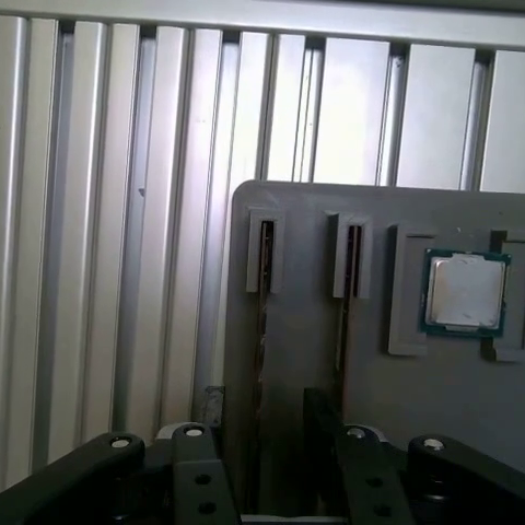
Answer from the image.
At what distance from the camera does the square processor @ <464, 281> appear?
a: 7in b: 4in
a: 7in

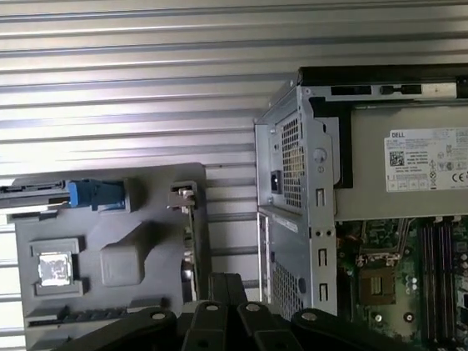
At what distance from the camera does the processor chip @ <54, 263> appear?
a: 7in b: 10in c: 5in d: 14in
d: 14in

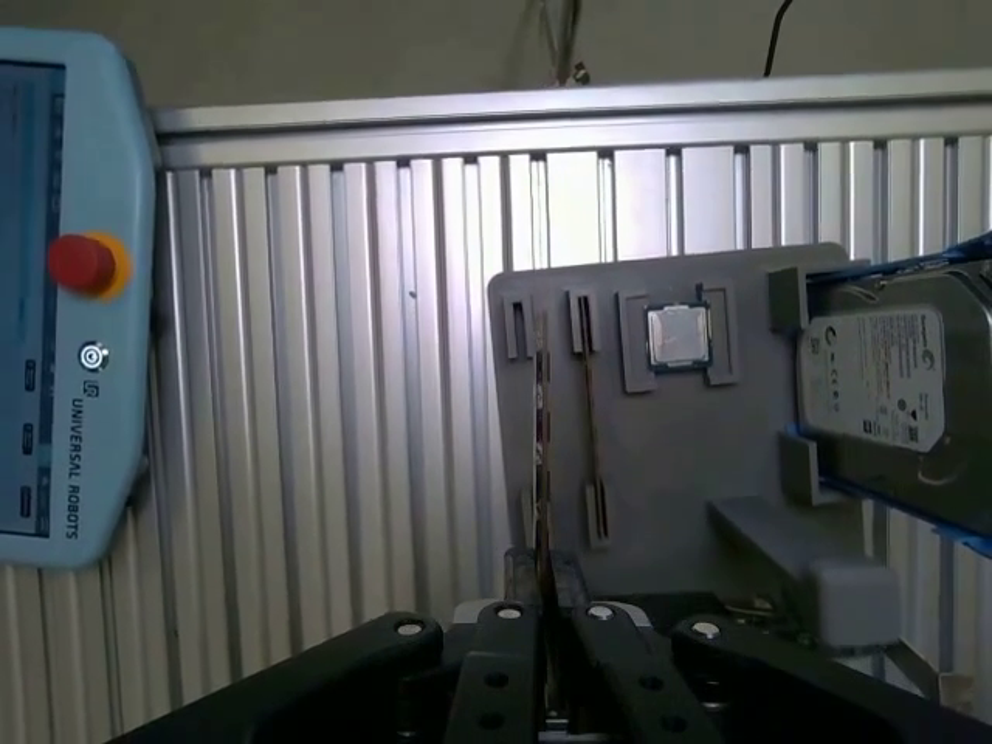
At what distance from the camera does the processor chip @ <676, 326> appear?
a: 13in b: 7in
a: 13in

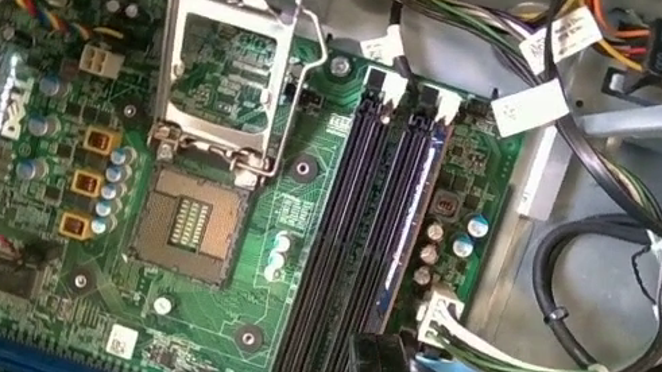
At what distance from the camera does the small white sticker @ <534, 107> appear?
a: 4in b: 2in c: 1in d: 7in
d: 7in

